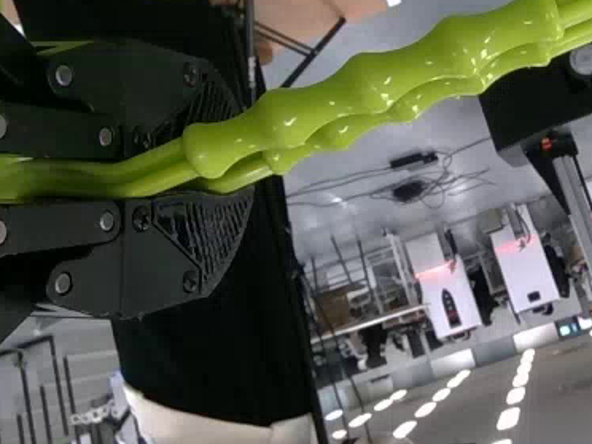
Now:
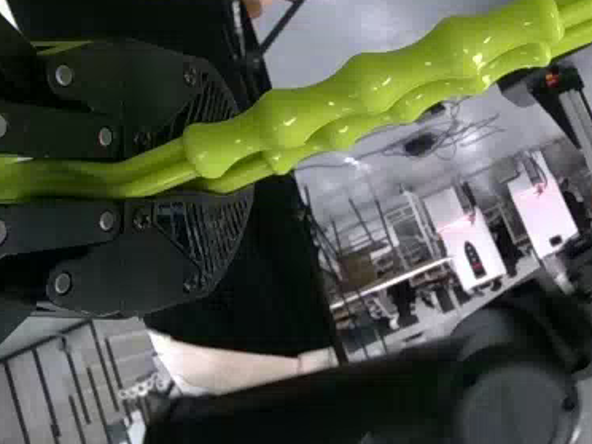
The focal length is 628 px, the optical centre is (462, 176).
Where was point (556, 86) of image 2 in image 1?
[550, 151]
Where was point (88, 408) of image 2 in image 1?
[35, 428]
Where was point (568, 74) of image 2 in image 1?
[564, 140]
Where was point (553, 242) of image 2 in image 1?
[530, 298]
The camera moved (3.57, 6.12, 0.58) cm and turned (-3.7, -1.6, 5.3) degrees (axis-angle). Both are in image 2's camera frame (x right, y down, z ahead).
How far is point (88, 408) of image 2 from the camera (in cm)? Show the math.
Same point in image 1: (35, 428)
Lens distortion: small
Corrected for the turn = (35, 428) rotated by (3.7, 1.6, -5.3) degrees = (92, 414)
Parallax in y = 414 - 408 = 6 px, too small to triangulate
Depth ~ 559.6 cm
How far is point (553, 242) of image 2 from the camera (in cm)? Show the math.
Same point in image 1: (530, 298)
Lens distortion: small
Corrected for the turn = (530, 298) rotated by (3.7, 1.6, -5.3) degrees = (556, 249)
Parallax in y = 249 - 242 = 7 px, too small to triangulate
Depth ~ 611.6 cm
